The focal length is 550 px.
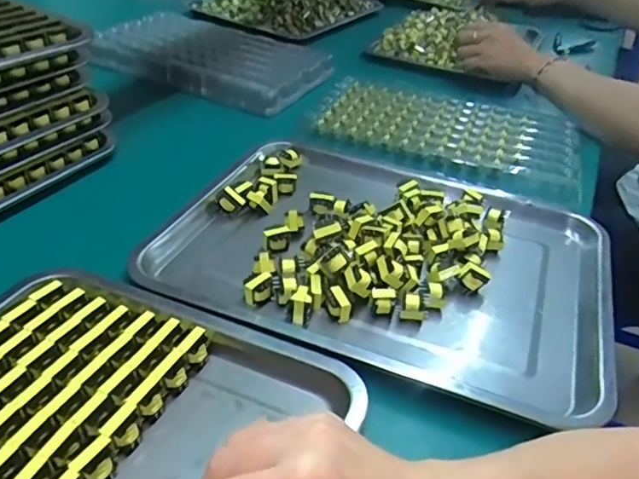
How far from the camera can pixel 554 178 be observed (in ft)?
2.082

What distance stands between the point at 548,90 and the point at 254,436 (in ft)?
2.466

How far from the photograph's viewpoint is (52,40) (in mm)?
528

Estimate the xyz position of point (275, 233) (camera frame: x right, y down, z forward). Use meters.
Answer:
(-0.041, -0.006, 0.508)

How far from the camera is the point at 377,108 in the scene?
0.770 m

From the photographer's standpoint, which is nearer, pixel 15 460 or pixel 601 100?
pixel 15 460

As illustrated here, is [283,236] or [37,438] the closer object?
[37,438]

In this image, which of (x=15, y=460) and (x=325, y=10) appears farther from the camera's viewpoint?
(x=325, y=10)

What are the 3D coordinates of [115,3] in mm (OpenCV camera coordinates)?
(-457, -529, 1231)

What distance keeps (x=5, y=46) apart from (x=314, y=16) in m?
0.677

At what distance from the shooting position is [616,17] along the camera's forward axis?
117.2 centimetres

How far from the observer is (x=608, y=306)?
44.8 cm

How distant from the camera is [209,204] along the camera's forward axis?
55.4 centimetres

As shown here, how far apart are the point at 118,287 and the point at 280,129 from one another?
0.343 meters

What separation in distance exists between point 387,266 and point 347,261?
0.034 meters

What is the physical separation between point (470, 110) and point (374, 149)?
182 mm

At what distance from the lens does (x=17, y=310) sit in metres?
0.406

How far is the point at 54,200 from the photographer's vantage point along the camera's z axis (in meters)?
0.657

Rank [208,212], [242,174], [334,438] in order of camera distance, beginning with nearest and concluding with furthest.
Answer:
[334,438] → [208,212] → [242,174]

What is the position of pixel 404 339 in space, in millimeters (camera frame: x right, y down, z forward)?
(68, 80, 436)

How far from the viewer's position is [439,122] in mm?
743

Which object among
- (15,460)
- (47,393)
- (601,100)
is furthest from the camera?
(601,100)

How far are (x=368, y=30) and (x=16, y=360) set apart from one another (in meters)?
0.879
